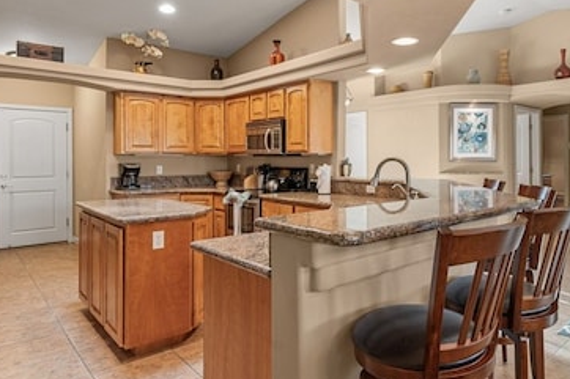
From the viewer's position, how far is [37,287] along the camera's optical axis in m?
4.99

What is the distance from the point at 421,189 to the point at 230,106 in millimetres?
3997

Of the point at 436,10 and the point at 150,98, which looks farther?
the point at 150,98

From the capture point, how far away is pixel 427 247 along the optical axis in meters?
1.68

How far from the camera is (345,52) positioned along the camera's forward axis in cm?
382

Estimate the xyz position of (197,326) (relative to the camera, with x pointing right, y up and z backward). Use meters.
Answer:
(-0.63, -1.05, -3.51)

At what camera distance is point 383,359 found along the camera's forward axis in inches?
48.6

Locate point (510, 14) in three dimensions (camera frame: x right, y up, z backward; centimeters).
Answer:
(335, 259, -570)

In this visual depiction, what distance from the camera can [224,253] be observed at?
1.77m

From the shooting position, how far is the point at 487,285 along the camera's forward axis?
3.69ft

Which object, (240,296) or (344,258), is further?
(240,296)

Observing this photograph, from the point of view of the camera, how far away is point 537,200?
2.27 meters

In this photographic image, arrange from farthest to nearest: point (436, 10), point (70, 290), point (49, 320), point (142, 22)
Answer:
1. point (142, 22)
2. point (70, 290)
3. point (49, 320)
4. point (436, 10)

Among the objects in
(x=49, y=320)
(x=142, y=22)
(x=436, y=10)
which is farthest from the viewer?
(x=142, y=22)

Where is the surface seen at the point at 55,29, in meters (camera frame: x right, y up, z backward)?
(-2.87, 2.09, -5.96)

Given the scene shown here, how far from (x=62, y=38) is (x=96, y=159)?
168 cm

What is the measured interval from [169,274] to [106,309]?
54 centimetres

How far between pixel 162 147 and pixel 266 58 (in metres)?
1.87

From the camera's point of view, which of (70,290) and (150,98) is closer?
(70,290)

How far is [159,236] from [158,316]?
0.55 m

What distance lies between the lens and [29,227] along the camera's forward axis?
7264 mm

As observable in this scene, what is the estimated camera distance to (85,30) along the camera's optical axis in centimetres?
590

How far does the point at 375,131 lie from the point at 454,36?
2.08 metres
